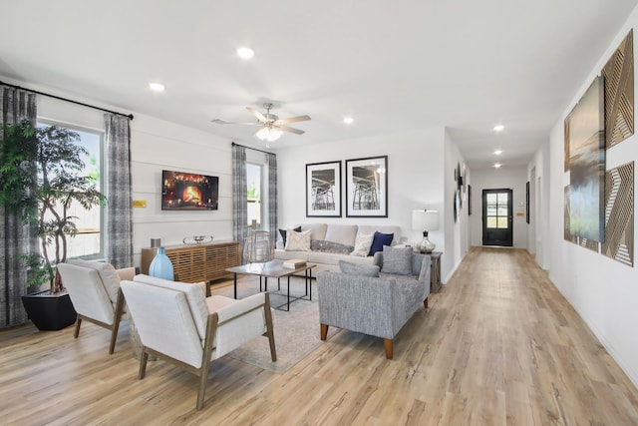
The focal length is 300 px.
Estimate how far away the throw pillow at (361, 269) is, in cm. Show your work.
Edges: (339, 266), (379, 272)
Actual span: about 39.8 cm
Span in the image = sqrt((379 - 339)^2 + (272 - 266)^2) = 40 px
Depth = focal length * actual span / span in the image = 300 * 39.8 / 40 = 298.5 cm
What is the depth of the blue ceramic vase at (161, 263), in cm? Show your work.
Edges: (161, 247), (161, 279)
Actual span: about 29.2 cm
Span in the image = 279 - 247 = 32 px
Depth = focal length * actual span / span in the image = 300 * 29.2 / 32 = 273.8 cm
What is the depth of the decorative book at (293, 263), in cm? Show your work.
Edges: (282, 264), (306, 264)
Actual span: about 34.7 cm
Span in the image = 306 - 282 = 24 px
Depth = focal length * actual span / span in the image = 300 * 34.7 / 24 = 433.8 cm
